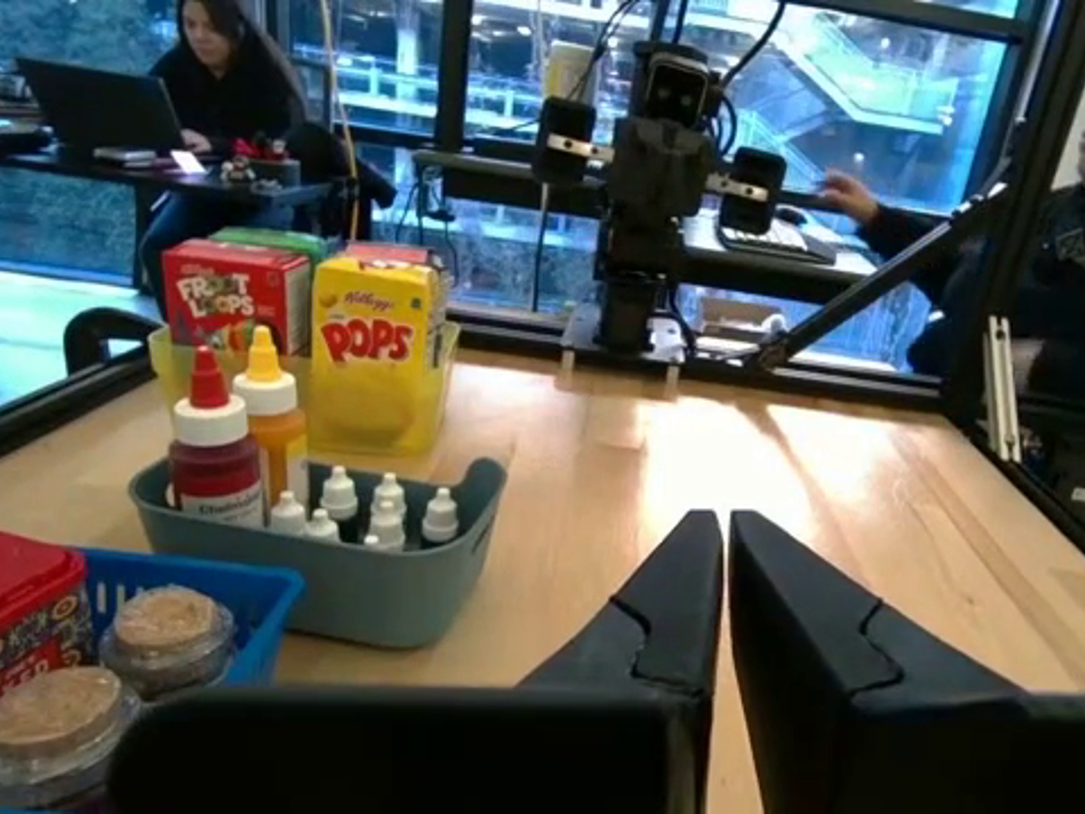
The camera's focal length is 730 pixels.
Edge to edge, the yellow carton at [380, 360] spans 0.086 m.
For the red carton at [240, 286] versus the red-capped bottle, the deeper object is the red carton.
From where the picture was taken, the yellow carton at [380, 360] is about 0.490 m away.
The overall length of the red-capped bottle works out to 0.076 m.
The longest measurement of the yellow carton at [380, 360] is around 0.131 m.
